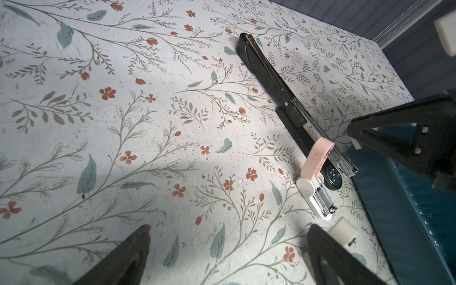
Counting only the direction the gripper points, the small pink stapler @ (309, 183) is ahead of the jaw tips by 4.1 inches.
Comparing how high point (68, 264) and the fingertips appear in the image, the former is lower.
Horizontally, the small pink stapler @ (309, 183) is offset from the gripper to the right.
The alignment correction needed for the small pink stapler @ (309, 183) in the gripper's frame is 4.3 inches right and 2.0 inches down.
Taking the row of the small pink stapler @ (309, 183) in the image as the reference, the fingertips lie below it.
